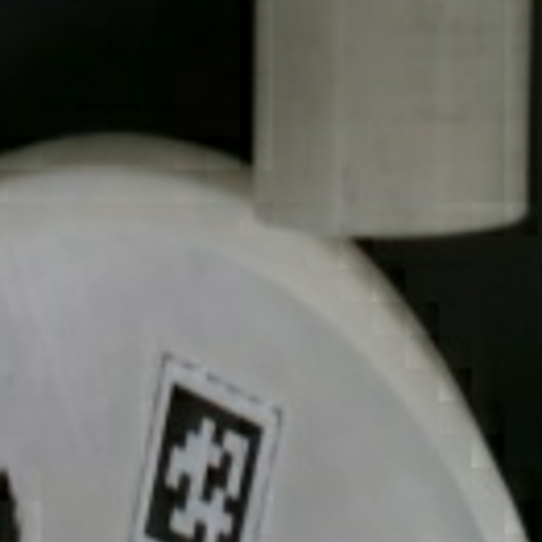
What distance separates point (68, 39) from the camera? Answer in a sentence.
The estimated depth of point (68, 39) from the camera is 124 millimeters.
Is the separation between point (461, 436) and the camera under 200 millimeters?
Yes.
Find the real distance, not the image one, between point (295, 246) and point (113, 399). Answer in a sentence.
The real-world distance between point (295, 246) and point (113, 399) is approximately 44 millimeters.
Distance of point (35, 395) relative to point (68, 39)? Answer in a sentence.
Measured point to point, point (68, 39) and point (35, 395) are 41 millimeters apart.
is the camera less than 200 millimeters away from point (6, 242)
Yes.
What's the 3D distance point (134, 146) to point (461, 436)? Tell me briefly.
The estimated distance from point (461, 436) to point (134, 146) is 69 millimeters.
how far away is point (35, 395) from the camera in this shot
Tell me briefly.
The camera depth at point (35, 395) is 132 millimeters.
